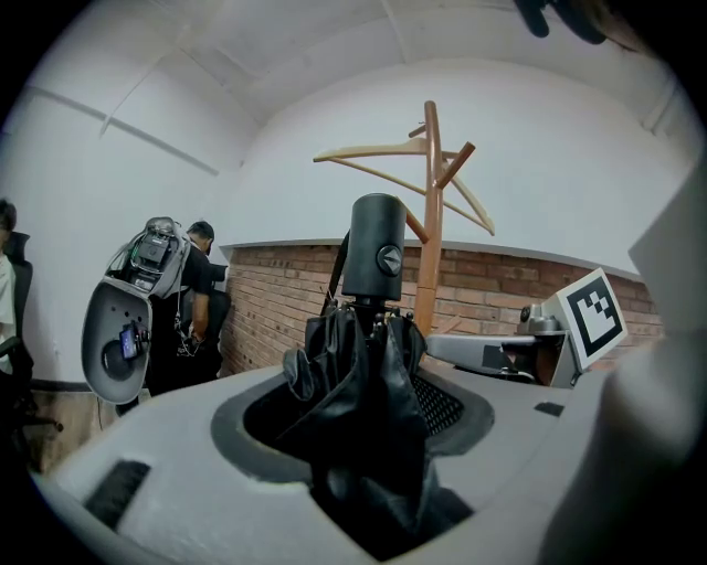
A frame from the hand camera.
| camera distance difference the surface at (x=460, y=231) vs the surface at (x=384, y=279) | 418 millimeters |
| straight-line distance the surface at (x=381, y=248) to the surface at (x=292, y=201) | 994 millimeters |
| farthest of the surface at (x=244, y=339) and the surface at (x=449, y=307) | the surface at (x=244, y=339) |
